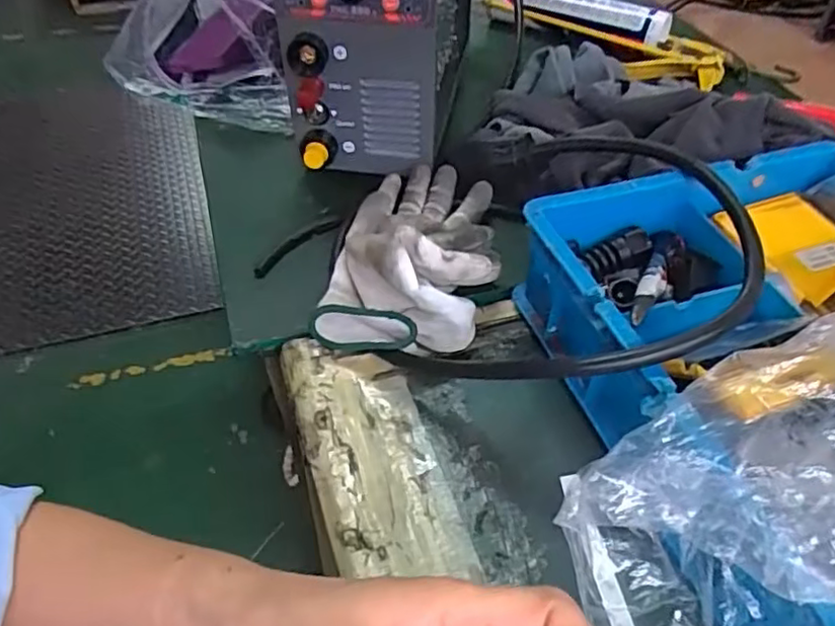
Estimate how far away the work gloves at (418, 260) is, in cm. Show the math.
Endpoints: (427, 166), (427, 353)
Real size ≈ 13.9 cm
Size in the image = 353 − 166 = 187 px
Focal length ≈ 650 px
Distance = focal length × real size / size in the image = 650 × 13.9 / 187 = 48.3 cm
